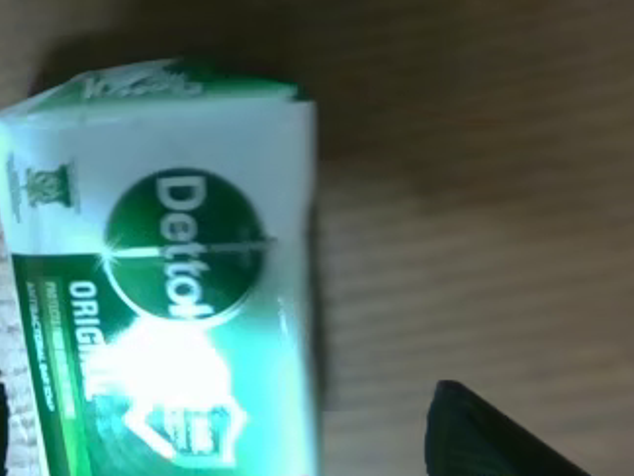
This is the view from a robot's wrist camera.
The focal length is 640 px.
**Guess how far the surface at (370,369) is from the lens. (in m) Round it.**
0.14m

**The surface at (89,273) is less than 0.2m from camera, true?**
Yes

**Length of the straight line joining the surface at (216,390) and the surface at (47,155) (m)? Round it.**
0.04m

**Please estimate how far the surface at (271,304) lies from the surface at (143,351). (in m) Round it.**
0.02m

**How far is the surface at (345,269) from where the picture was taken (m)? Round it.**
0.14m

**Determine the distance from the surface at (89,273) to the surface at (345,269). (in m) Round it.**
0.06m

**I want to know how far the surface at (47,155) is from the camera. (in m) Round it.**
0.08m

